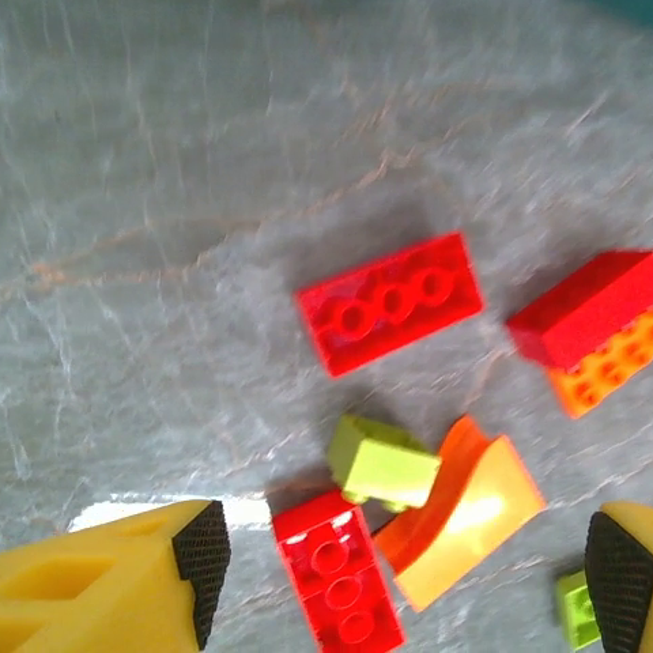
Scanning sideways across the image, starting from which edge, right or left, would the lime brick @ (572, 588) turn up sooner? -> right
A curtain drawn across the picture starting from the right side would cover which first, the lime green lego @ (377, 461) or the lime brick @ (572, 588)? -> the lime brick
